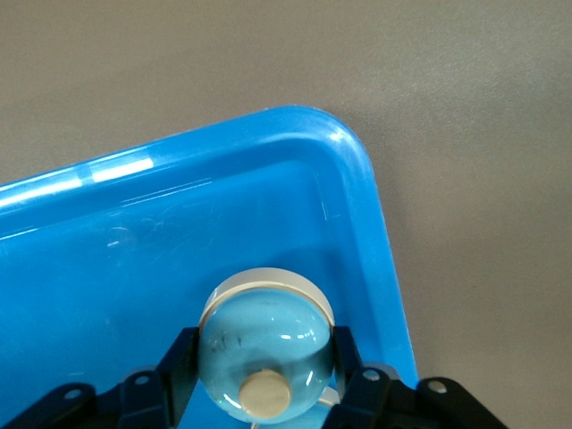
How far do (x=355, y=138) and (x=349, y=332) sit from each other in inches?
3.28

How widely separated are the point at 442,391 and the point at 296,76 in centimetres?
15.1

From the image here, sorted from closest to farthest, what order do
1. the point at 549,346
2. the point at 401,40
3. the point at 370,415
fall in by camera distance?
1. the point at 370,415
2. the point at 401,40
3. the point at 549,346

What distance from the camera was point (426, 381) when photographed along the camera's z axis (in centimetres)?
10.8

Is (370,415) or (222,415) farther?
(222,415)

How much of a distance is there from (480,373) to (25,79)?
0.302 m

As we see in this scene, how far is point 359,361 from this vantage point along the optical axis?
4.93 inches

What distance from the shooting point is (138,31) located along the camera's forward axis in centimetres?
17.6

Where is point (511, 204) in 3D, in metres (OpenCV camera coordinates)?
(0.120, -0.006, 0.184)

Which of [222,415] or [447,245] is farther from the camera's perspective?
[222,415]

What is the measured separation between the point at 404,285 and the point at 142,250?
14.8 cm

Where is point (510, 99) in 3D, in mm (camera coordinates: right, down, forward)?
(114, -59, 175)

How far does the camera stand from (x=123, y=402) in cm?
10.1

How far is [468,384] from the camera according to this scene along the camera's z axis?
0.664ft

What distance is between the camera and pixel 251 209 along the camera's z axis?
187 mm

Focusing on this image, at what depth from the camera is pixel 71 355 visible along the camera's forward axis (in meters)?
0.207

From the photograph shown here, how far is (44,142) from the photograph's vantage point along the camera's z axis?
18.7cm

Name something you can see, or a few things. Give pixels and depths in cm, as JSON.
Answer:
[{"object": "blue bell", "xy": [264, 345], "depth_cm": 12.8}]
